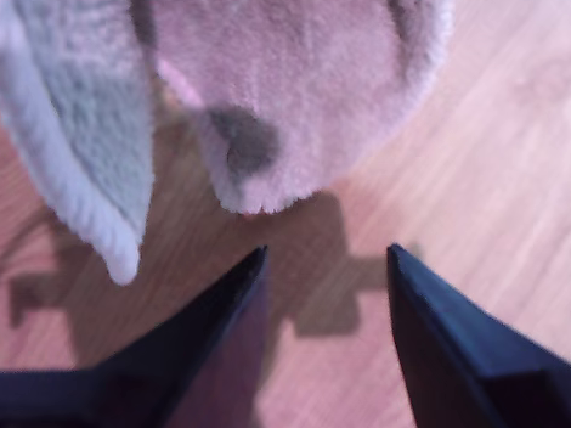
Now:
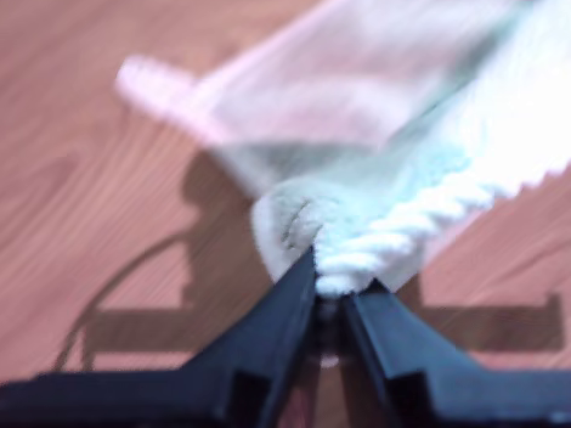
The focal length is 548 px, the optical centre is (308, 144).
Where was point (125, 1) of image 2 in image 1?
out of view
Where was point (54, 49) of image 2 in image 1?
out of view
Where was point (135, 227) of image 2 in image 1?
out of view
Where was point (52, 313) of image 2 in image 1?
out of view
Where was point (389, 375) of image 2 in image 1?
on the gripper
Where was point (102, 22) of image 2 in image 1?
out of view
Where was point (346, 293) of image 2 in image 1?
on the gripper
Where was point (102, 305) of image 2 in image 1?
out of view
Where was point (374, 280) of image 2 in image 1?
on the gripper
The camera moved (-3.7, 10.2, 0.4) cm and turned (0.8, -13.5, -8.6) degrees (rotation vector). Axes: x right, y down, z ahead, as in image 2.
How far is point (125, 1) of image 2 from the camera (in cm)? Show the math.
Match in image 1: out of view, so can't triangulate
Depth by eye ≈ 28.0 cm
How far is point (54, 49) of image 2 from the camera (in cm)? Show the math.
Match in image 1: out of view, so can't triangulate
Depth by eye ≈ 27.3 cm
